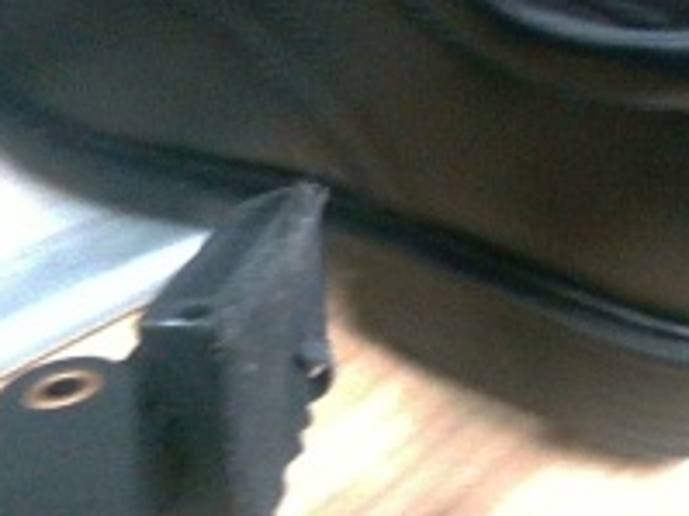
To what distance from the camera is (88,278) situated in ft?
0.572

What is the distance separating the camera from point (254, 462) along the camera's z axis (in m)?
0.078

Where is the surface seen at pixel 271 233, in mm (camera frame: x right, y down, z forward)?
(-8, -3, 90)

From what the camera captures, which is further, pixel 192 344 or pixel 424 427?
pixel 424 427

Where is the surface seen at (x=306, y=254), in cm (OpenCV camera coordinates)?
(-0.4, 0.0, 9.2)

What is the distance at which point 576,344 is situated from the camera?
0.142m

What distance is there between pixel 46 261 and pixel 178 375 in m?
0.116

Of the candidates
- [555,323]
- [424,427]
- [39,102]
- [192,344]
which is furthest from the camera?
[39,102]

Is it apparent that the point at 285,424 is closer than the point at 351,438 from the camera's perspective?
Yes

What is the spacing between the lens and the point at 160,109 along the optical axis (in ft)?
0.571

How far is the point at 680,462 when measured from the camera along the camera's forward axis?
0.516ft

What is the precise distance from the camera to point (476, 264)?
0.147 meters

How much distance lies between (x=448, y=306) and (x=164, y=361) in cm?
9.0

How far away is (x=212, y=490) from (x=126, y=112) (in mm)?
122

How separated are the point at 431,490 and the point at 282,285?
86 millimetres

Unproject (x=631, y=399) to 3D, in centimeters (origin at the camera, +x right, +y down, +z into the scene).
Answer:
(5.7, 2.9, 14.4)

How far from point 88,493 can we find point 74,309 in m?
0.115

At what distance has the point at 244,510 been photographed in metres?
0.078

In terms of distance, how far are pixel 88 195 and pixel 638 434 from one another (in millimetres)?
135

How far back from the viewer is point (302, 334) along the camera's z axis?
0.091 m

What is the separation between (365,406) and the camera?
0.164 meters

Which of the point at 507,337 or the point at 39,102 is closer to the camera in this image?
the point at 507,337

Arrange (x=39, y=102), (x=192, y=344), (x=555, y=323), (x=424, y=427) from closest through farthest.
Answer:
(x=192, y=344), (x=555, y=323), (x=424, y=427), (x=39, y=102)
